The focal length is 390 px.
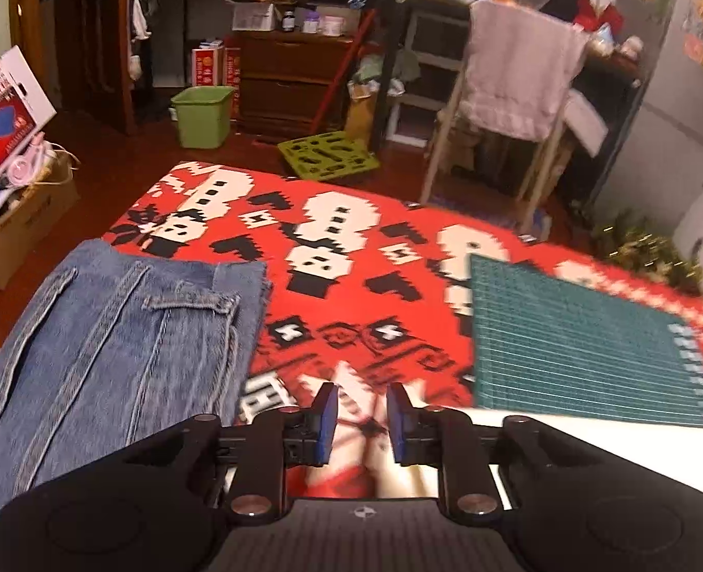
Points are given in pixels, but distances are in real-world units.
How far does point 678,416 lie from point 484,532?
333 mm

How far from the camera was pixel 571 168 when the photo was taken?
4.824 ft

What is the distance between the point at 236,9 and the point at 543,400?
1727 mm

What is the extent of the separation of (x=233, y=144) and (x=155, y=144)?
0.39 m

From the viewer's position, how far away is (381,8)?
1.14 metres

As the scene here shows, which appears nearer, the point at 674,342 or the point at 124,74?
the point at 674,342

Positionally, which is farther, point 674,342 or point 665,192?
point 665,192

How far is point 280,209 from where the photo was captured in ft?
1.16

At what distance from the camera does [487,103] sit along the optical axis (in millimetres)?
927

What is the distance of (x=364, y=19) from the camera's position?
120.7cm

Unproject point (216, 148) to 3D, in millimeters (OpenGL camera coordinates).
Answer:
(-575, 588, -1492)

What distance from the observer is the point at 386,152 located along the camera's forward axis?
1602 millimetres

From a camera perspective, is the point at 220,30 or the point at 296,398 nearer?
the point at 296,398

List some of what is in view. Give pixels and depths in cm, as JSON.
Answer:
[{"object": "red patterned blanket", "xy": [366, 263], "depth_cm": 31.6}, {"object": "white cloth", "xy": [624, 444], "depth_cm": 20.2}, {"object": "green bin", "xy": [203, 116], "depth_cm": 136.1}, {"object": "towel", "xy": [515, 82], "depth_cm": 86.1}, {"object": "green cutting mat", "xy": [582, 346], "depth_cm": 28.1}]

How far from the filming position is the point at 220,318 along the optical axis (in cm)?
21.4

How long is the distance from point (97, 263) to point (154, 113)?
6.041 feet

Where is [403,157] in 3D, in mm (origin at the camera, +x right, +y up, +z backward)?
(225, 564, -1609)

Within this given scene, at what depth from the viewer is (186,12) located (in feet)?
5.04
